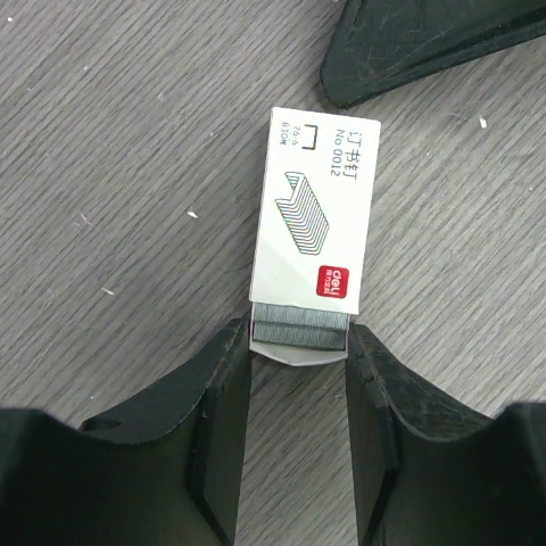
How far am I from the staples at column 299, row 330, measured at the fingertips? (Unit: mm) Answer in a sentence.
From the end effector fingertips to the staples at column 299, row 330 it is 14 mm.
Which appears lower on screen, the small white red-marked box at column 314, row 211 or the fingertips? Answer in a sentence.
In the photo, the fingertips appear lower than the small white red-marked box at column 314, row 211.
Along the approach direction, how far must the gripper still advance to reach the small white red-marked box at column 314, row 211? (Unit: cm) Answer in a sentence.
The axial distance from the jaws to the small white red-marked box at column 314, row 211 is 1.9 cm.
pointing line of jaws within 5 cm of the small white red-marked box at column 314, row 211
Yes.
